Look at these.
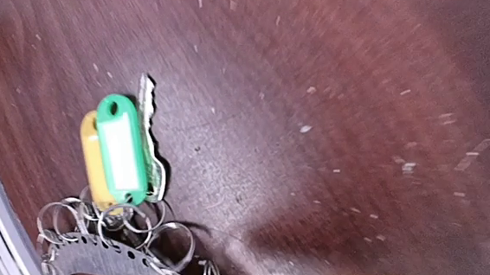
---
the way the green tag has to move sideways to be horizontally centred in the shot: right.
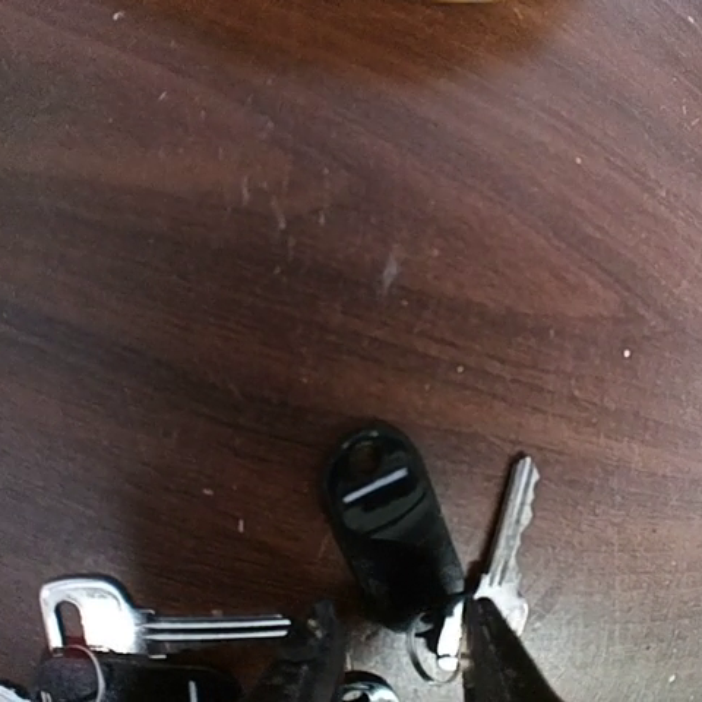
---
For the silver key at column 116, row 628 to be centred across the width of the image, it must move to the right.
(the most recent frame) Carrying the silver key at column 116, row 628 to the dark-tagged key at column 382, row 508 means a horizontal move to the right in the frame.
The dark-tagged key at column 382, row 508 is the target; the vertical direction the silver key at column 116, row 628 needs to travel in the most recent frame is up.
